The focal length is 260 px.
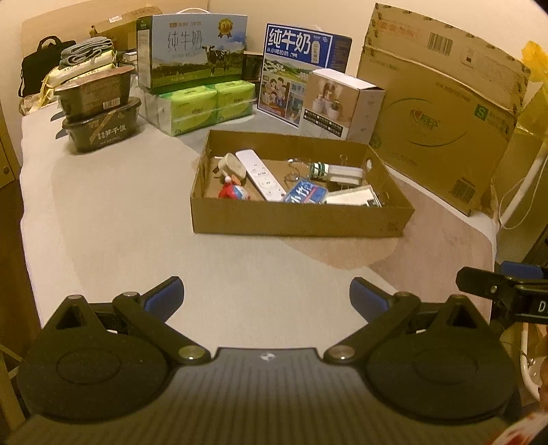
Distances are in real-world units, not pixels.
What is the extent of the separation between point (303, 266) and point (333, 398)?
0.291 meters

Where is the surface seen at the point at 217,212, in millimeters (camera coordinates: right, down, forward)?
(-63, -7, 323)

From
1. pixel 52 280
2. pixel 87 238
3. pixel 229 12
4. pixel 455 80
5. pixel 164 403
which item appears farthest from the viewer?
pixel 229 12

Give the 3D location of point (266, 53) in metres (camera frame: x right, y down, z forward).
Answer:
(-0.001, -0.460, 0.614)

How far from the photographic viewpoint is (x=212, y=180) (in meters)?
0.442

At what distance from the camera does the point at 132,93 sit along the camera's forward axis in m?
0.576

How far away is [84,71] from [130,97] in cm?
59.1

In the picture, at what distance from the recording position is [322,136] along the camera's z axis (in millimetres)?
534

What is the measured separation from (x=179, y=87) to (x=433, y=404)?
26.38 inches

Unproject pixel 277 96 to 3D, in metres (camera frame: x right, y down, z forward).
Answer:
(0.029, -0.343, 0.666)

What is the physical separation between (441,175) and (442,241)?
0.598 ft

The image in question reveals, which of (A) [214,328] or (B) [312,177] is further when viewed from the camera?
(B) [312,177]

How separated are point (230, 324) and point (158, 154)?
0.387m

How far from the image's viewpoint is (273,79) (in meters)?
0.647

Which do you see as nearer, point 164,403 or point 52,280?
point 164,403

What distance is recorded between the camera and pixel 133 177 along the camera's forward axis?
42.8 centimetres

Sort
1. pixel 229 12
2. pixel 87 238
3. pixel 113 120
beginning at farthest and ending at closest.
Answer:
pixel 229 12
pixel 113 120
pixel 87 238

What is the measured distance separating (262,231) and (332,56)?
17.73 inches

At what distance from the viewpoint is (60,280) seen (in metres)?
0.250

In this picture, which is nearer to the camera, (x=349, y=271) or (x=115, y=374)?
(x=115, y=374)

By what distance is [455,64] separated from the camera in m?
0.347

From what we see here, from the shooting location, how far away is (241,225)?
34.2cm

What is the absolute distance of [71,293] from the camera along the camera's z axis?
0.243 meters
